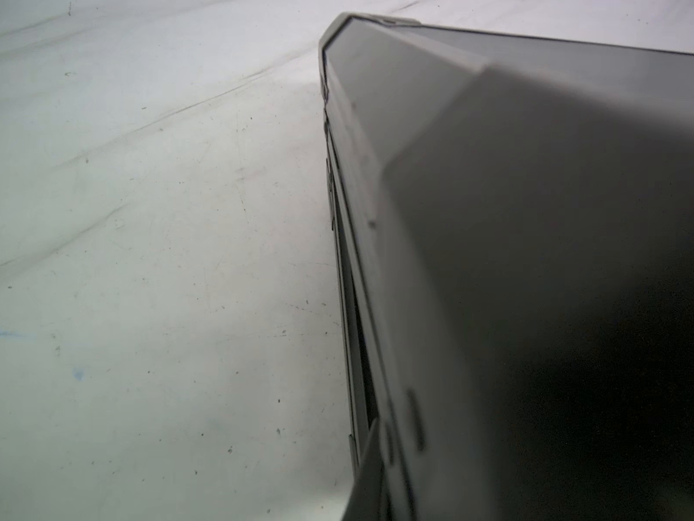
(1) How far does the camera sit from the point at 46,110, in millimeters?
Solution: ~226 millimeters
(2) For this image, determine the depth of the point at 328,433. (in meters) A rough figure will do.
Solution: ~0.16 meters
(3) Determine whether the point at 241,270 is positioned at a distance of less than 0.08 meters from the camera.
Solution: no
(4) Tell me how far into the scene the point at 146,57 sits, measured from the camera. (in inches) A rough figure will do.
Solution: ~10 inches
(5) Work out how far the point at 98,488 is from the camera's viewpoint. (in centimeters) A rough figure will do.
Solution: ~15 centimeters
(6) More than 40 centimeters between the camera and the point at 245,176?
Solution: no
